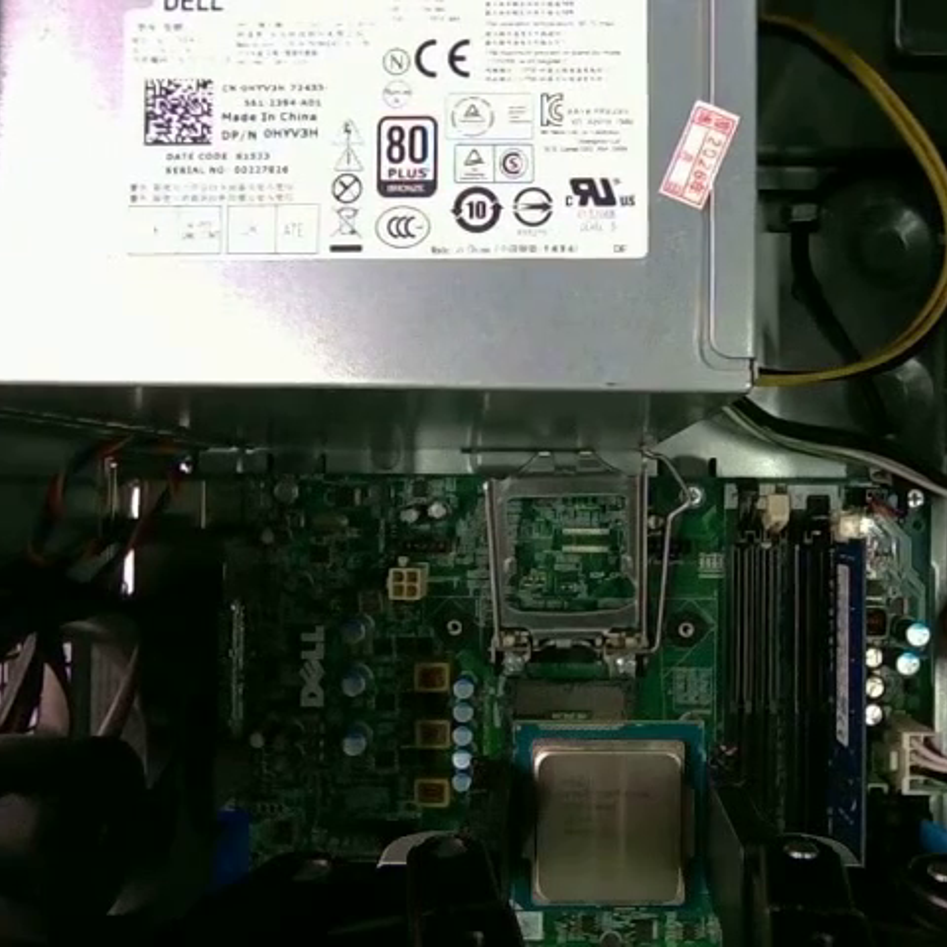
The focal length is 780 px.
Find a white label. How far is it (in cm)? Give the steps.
Location: (320, 129)
Opposite edges: (127, 130), (648, 130)
Apparent size = 648 - 127 = 521 px
Physical size ≈ 7.7 cm
Distance from the camera = focal length * physical size / apparent size = 780 * 7.7 / 521 = 11.5 cm
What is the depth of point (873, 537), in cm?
25.2
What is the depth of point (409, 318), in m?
0.11
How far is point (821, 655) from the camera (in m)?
0.24
